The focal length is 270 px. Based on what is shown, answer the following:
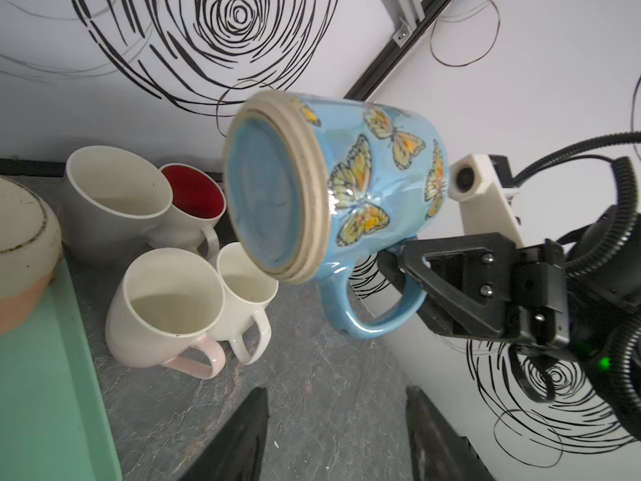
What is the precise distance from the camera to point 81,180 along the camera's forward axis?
0.851ft

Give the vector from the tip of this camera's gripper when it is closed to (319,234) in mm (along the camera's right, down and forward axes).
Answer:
(-6, -53, 8)

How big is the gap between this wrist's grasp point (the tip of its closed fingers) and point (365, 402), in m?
0.422

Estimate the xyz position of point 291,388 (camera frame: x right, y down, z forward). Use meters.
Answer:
(-0.039, 0.194, 0.378)

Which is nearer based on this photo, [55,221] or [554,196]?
[55,221]

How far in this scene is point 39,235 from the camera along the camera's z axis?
20.1cm

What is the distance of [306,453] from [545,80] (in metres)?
0.659

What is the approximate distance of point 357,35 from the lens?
1.584ft

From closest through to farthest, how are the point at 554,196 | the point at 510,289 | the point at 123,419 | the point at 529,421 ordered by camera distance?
the point at 510,289, the point at 123,419, the point at 554,196, the point at 529,421

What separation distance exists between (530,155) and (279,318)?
0.517 meters

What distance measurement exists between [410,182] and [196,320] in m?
0.240

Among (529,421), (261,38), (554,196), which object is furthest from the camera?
(529,421)

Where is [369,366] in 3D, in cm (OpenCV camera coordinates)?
(9.7, 22.8, 51.3)

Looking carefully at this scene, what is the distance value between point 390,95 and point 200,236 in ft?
1.570

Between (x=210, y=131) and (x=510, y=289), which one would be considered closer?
(x=510, y=289)

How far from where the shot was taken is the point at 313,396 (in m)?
0.394

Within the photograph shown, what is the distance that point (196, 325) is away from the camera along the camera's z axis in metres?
0.268

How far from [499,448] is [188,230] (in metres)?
0.738

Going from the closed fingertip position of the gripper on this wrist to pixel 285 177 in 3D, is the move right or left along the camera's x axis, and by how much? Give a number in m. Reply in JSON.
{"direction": "left", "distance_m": 0.020}

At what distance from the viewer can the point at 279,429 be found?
0.336 meters

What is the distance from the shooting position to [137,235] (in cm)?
26.9

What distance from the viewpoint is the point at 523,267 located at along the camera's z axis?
0.171 metres

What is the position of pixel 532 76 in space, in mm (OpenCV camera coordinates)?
(371, -268, 449)

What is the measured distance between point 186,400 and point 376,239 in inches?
11.10

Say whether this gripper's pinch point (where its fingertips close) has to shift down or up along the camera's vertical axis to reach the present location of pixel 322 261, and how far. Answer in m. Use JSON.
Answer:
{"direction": "up", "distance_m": 0.043}

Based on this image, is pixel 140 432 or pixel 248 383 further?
pixel 248 383

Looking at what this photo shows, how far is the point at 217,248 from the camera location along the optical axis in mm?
351
